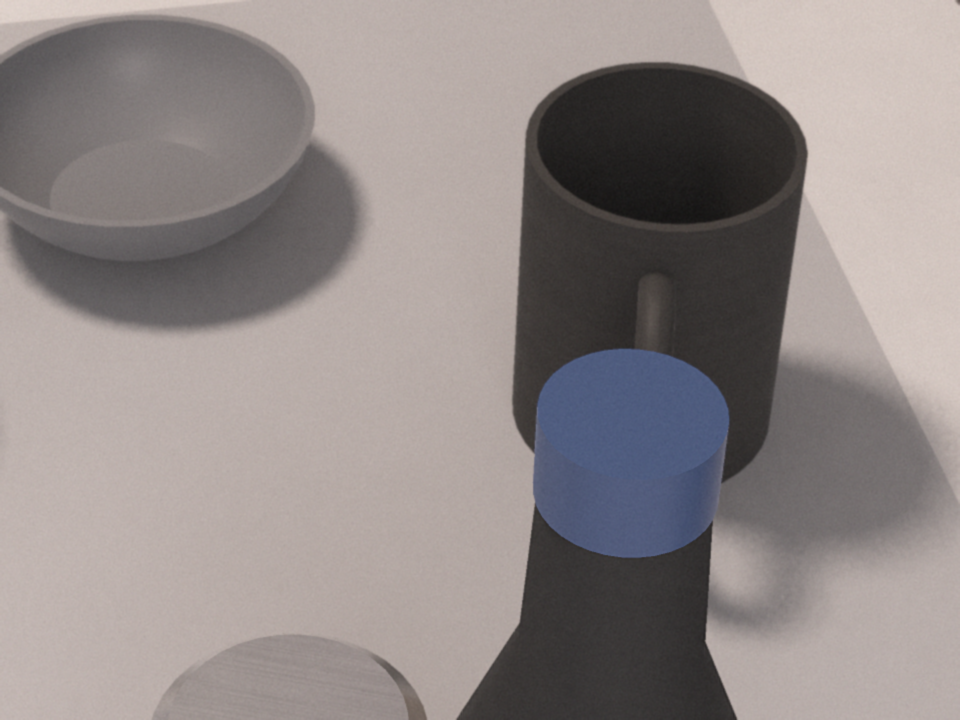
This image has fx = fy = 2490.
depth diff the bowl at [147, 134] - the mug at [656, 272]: 17 centimetres
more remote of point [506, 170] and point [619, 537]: Point [506, 170]
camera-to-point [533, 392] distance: 70 centimetres
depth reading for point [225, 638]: 66 centimetres
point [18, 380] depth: 73 centimetres
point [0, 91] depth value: 79 centimetres
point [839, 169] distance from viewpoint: 82 centimetres
